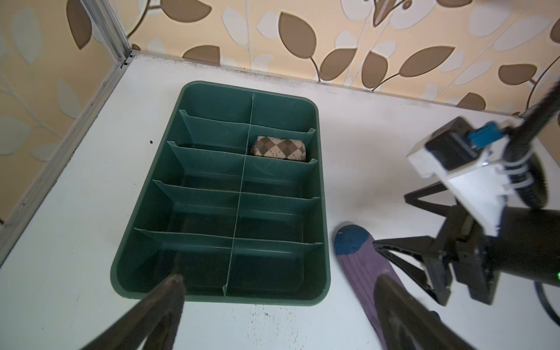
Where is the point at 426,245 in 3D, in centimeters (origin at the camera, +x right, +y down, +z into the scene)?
(13.6, 6.1, 18.1)

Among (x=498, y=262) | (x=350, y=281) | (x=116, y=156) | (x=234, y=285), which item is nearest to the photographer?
(x=498, y=262)

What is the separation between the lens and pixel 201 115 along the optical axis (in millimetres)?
385

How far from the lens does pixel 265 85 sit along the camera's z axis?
480 millimetres

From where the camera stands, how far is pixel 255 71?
1.734 feet

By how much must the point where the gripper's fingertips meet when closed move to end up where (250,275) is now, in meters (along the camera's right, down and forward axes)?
(-0.043, 0.088, 0.196)

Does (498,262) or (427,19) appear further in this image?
(427,19)

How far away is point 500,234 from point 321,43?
0.468 m

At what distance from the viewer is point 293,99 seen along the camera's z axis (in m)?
0.361

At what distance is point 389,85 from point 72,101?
2.496 feet

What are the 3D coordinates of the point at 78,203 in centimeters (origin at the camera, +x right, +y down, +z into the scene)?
(-31.2, 4.1, 30.2)

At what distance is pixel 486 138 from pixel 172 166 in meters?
0.364

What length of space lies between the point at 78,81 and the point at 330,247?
59.0 cm

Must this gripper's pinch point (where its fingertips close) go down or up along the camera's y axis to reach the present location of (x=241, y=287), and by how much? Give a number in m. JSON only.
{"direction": "down", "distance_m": 0.101}

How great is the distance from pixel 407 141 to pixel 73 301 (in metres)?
0.655

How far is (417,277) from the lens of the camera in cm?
21.0

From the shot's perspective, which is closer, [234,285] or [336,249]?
[234,285]

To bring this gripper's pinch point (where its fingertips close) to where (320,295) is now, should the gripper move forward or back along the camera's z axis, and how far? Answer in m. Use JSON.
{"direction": "forward", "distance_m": 0.123}

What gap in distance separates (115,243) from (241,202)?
18.9 centimetres

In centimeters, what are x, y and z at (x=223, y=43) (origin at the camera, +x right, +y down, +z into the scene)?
(-13.9, -30.4, 48.0)

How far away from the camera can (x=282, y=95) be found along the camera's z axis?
357mm

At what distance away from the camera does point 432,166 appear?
17.7 centimetres

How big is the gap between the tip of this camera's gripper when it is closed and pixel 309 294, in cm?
17.2

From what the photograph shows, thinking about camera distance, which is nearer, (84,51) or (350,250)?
(350,250)

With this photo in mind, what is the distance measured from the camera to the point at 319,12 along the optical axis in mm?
421

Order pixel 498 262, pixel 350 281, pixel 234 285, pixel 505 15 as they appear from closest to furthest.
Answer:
pixel 498 262, pixel 234 285, pixel 350 281, pixel 505 15

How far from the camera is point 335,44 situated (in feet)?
1.548
